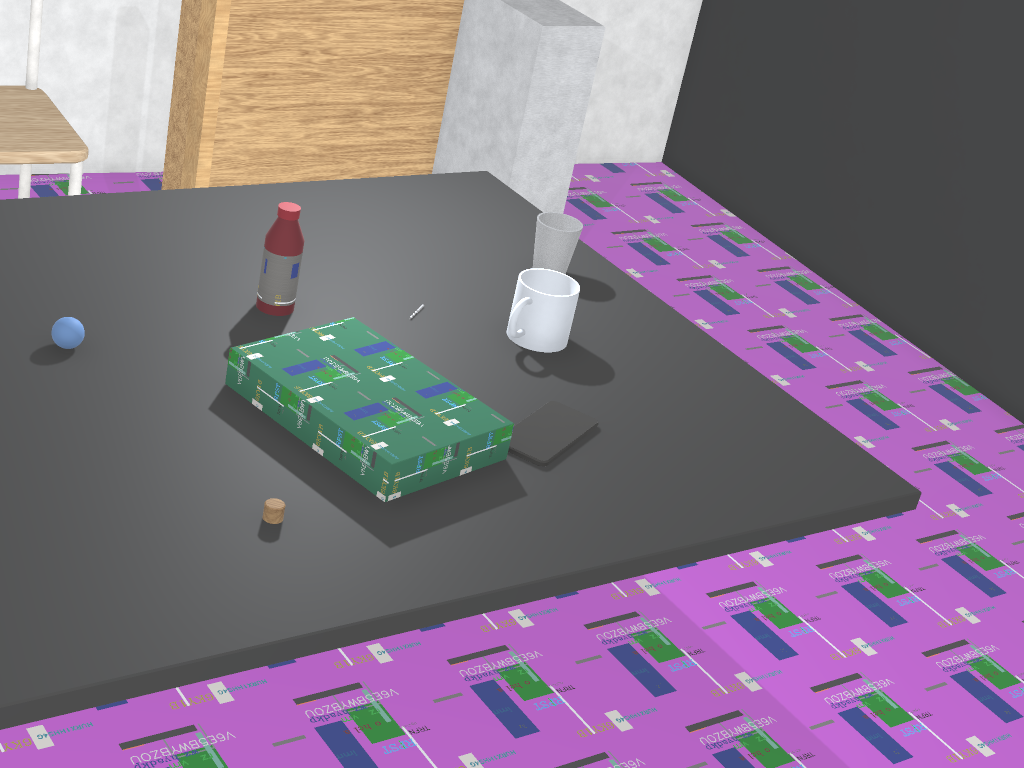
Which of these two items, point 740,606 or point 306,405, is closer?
point 306,405

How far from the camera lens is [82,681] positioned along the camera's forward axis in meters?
1.569

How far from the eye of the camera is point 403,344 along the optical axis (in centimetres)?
229.6

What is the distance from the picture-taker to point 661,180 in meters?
5.796

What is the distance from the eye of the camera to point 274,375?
6.700 feet

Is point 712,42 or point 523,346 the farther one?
point 712,42

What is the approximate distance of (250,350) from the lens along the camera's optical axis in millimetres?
2086

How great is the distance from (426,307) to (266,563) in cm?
70.4

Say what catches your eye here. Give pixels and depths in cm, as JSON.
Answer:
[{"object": "ball", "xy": [68, 332], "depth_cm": 208.1}, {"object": "bottle", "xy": [281, 262], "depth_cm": 225.9}]

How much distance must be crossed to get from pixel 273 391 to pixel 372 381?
123 millimetres

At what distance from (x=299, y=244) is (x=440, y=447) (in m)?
0.438

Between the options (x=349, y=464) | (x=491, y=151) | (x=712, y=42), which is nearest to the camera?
(x=349, y=464)

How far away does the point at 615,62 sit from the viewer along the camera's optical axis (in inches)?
222.06

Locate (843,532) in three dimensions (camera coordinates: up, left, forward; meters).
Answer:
(-0.346, -0.773, 3.940)

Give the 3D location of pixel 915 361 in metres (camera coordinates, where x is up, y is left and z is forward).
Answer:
(0.065, -1.165, 4.880)

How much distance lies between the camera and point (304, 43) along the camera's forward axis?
4.371 metres

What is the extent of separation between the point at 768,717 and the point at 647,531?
54.76 inches

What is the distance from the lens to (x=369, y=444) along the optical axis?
1.944m
